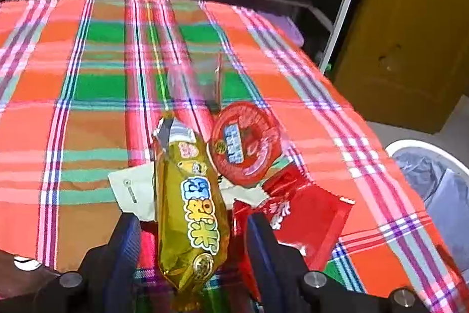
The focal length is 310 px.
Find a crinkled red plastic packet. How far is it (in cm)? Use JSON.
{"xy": [305, 221], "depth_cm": 17.4}
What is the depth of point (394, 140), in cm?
118.5
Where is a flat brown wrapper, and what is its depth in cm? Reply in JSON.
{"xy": [3, 269], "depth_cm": 11.6}
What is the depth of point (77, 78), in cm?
24.8
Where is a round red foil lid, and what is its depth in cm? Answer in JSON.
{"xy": [245, 143], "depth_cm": 17.1}
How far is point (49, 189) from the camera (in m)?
0.162
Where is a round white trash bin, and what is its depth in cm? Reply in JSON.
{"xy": [446, 191], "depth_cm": 34.3}
